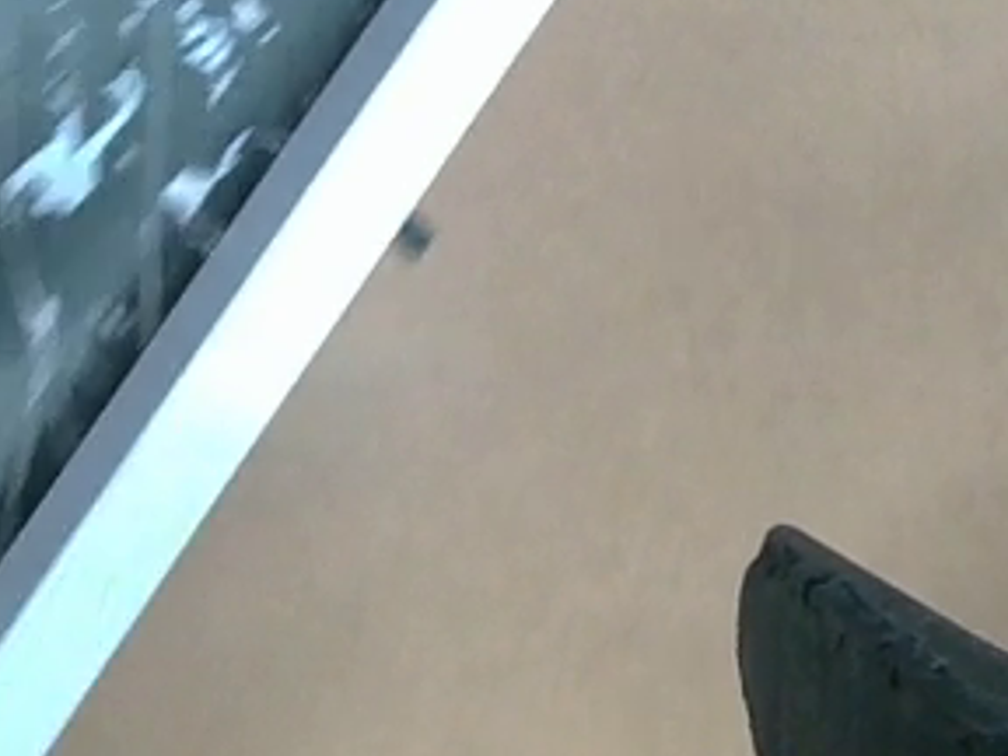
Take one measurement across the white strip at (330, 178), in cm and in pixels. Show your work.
Physical size ≈ 2.0 cm
Edge pixels: (286, 148), (399, 225)
Apparent size = √((399 - 286)² + (225 - 148)²) = 137 px
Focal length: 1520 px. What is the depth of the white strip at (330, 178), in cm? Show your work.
Depth = focal length × physical size / apparent size = 1520 × 2.0 / 137 = 22.2 cm
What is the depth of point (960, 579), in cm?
29.7
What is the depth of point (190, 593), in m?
0.217
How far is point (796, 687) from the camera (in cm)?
13.0
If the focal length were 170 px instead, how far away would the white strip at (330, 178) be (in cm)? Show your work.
Depth = focal length × physical size / apparent size = 170 × 2.0 / 137 = 2.5 cm
